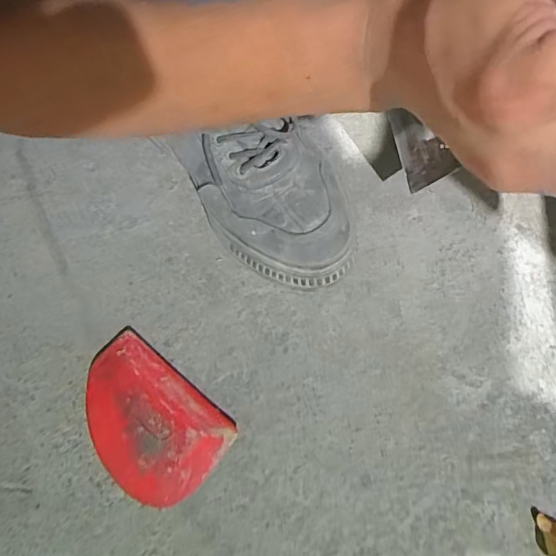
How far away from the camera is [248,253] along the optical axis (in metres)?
0.35

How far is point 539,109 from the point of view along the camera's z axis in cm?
13.1

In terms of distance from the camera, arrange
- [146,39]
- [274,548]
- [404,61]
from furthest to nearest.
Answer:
[274,548]
[146,39]
[404,61]

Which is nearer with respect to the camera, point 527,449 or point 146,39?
point 146,39

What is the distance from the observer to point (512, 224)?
37.9 centimetres

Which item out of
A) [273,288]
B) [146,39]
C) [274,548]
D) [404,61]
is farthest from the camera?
[273,288]

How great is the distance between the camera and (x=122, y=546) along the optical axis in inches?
11.93

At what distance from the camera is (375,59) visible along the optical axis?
185 millimetres

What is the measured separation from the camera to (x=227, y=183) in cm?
33.1

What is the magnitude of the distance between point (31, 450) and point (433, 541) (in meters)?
0.27

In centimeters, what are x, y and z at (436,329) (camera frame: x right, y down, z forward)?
(12.1, 3.9, 35.0)

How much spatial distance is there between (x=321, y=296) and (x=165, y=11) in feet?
0.73

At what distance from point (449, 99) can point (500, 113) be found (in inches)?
0.85

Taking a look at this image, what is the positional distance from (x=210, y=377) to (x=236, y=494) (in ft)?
0.26

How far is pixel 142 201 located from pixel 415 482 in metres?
0.30

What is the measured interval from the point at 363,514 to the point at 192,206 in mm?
264

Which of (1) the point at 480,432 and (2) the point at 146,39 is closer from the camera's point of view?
(2) the point at 146,39

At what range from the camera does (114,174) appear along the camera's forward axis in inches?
15.79

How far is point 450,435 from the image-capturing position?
324 millimetres

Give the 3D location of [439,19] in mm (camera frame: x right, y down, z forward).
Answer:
(54, -86, 146)

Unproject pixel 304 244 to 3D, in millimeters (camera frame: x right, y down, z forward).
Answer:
(19, -24, 327)

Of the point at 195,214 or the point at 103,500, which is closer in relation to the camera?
the point at 103,500

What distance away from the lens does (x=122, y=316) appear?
1.165 ft
